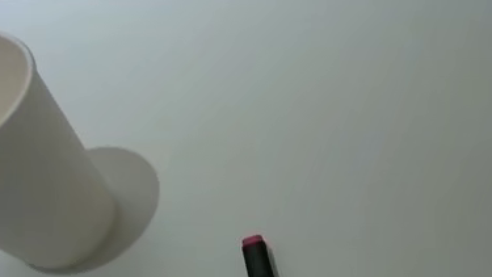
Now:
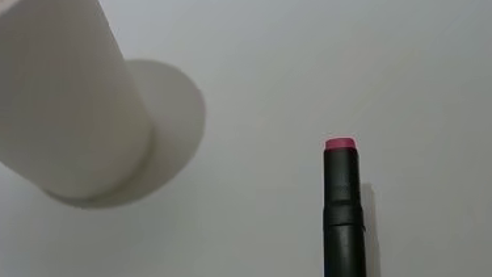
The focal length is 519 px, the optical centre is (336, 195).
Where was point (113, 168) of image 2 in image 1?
[87, 240]
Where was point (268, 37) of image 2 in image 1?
[203, 116]
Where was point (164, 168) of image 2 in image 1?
[129, 234]
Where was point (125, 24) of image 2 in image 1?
[83, 121]
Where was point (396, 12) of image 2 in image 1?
[305, 80]
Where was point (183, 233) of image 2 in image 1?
out of view
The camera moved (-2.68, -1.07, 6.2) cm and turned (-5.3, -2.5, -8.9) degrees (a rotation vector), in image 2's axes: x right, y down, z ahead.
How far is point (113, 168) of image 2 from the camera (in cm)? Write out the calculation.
Match in image 1: (87, 240)
Lens distortion: small
Corrected for the turn = (87, 240) rotated by (5.3, 2.5, 8.9) degrees = (114, 155)
Shift in y = 155 - 168 = -13 px
Pixels from centre = 155 - 195 = -40 px
Depth = (focal length · move down - pixels from centre · move ahead) / shift = (519 · (-1.07) - (-40) · 6.2) / (-13) = (-555.33 - (-248)) / (-13) = -307.33 / (-13) = 23.6 cm
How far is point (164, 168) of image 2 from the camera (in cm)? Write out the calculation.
Match in image 1: (129, 234)
Lens distortion: small
Corrected for the turn = (129, 234) rotated by (5.3, 2.5, 8.9) degrees = (155, 156)
Shift in y = 156 - 168 = -12 px
Pixels from centre = 156 - 195 = -39 px
Depth = (focal length · move down - pixels from centre · move ahead) / shift = (519 · (-1.07) - (-39) · 6.2) / (-12) = (-555.33 - (-241.8)) / (-12) = -313.53 / (-12) = 26.1 cm
